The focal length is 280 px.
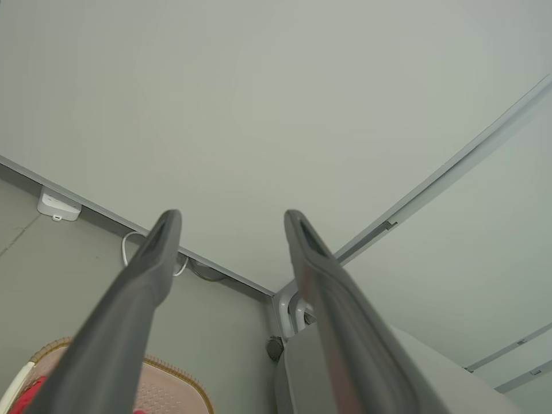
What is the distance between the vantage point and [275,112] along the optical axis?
612mm

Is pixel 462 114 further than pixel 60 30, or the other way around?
pixel 462 114

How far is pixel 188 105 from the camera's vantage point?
0.568 m

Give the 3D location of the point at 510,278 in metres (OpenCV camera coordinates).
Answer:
(0.858, 0.262, 1.114)

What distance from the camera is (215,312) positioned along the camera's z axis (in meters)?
0.814

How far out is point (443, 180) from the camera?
0.806 m

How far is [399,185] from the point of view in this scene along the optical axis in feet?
2.566

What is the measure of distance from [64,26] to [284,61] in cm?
41.6

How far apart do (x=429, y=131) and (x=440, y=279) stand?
590 millimetres

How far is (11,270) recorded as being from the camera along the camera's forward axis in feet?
1.606

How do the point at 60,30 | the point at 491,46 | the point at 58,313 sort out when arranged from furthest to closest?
the point at 491,46 > the point at 58,313 > the point at 60,30

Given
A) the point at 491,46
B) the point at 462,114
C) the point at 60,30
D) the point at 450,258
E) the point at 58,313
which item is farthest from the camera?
the point at 450,258

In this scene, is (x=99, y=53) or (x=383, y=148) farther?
(x=383, y=148)

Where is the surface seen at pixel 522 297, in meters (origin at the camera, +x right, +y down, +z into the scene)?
(0.979, 0.360, 1.208)

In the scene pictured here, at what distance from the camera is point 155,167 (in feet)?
2.072

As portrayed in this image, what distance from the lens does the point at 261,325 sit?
922 millimetres

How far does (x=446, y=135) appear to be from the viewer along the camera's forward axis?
2.364 feet

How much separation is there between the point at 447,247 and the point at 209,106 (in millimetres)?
856

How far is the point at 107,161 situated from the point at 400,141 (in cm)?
69.0

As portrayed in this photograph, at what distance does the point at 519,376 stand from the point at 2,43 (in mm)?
2135

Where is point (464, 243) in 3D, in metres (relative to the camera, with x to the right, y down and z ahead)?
(0.598, 0.115, 0.963)

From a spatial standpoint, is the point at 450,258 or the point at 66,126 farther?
the point at 450,258

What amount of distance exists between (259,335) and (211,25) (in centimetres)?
82.9
